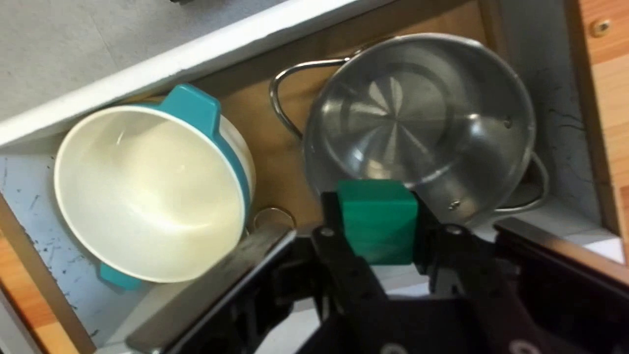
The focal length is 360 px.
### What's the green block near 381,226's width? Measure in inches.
1.1 inches

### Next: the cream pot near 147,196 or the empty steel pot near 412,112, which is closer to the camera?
the empty steel pot

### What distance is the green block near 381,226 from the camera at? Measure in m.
0.143 metres

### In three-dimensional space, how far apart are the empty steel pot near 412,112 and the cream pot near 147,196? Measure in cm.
21.9 centimetres

